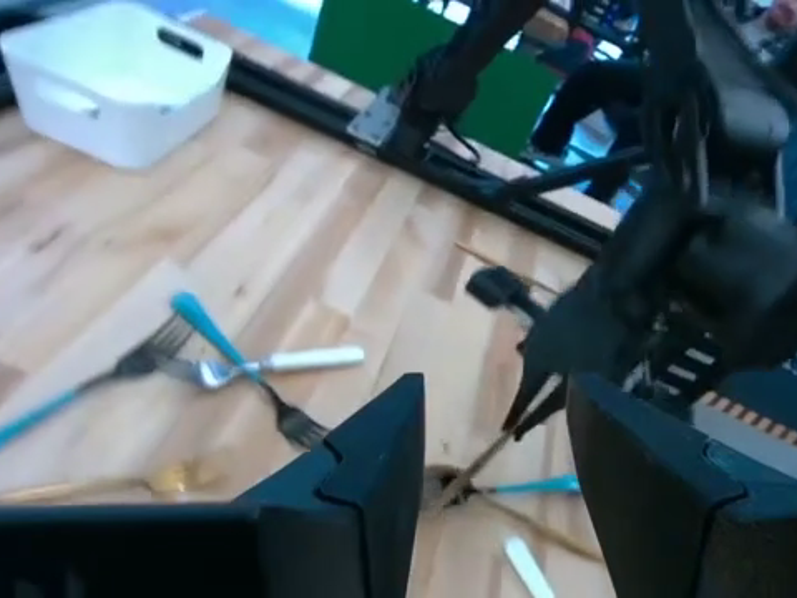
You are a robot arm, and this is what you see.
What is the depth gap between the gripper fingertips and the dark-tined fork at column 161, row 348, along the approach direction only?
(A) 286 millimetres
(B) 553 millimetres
(A) 286 millimetres

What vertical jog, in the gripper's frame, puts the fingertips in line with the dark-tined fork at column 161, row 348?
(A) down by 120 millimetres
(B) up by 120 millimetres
(A) down by 120 millimetres

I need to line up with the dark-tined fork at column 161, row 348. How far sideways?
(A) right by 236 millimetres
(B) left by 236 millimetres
(B) left by 236 millimetres

